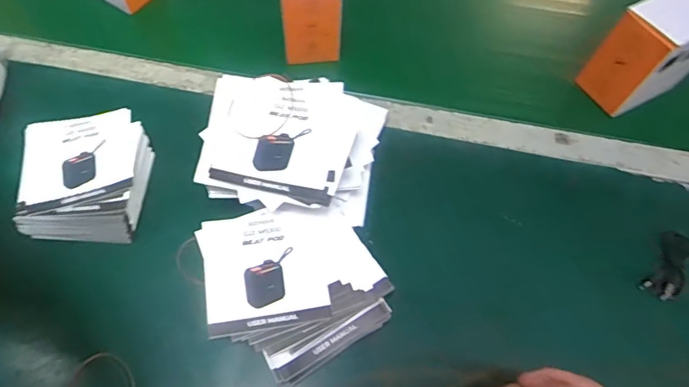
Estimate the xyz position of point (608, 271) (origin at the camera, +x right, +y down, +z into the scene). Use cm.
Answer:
(25.1, 7.4, 46.7)

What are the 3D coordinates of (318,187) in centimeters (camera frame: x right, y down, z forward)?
(-2.2, -0.6, 39.4)

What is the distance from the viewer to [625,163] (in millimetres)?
521

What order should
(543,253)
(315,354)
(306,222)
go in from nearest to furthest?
(315,354) < (306,222) < (543,253)

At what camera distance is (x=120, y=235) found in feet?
1.453

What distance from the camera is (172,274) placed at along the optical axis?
44.4 centimetres

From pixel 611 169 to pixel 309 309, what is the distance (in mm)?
364

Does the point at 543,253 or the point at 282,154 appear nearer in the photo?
the point at 282,154

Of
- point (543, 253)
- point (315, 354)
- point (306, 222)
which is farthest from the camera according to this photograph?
point (543, 253)

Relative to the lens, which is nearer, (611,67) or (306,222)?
(306,222)

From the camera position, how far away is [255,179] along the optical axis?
15.68 inches

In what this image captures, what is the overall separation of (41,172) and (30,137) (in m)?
0.045

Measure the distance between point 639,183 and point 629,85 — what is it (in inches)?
4.19

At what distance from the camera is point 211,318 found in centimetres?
37.4

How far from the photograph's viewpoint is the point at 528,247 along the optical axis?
1.604 ft

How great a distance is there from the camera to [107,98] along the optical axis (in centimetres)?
52.8

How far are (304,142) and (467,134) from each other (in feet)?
0.697

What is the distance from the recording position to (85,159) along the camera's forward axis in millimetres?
450

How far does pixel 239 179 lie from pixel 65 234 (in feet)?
0.643

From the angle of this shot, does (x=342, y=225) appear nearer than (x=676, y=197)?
Yes

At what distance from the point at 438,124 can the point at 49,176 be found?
0.412 metres

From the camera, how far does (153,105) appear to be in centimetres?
52.0

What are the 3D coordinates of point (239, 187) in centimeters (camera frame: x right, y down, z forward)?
(-9.1, -0.5, 39.8)
